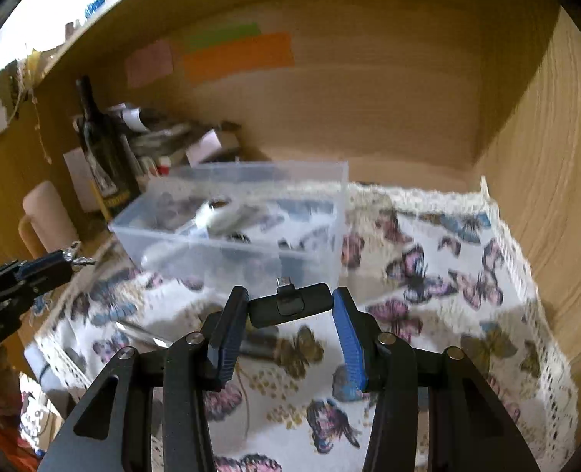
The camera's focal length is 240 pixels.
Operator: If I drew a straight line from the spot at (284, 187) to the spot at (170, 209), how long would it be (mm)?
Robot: About 195 millimetres.
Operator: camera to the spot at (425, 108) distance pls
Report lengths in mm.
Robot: About 291 millimetres.
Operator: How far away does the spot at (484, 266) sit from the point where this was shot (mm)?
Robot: About 214 millimetres.
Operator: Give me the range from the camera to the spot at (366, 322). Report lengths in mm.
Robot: About 88 millimetres.
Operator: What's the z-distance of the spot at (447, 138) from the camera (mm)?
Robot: About 306 millimetres.
